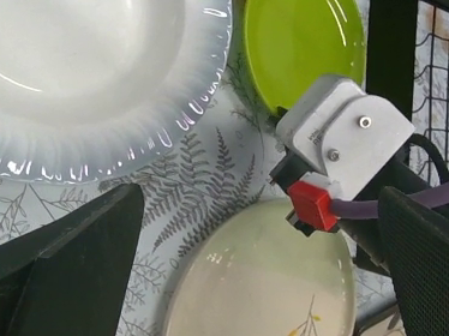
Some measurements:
[request] teleop check: sideways distance from claw to the lime green plate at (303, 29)?
a: 4 centimetres to the right
b: 4 centimetres to the left
[reply] a
[request] What's the along-axis gap between the gripper tips and the lime green plate?
a: 25 centimetres
b: 13 centimetres
[reply] a
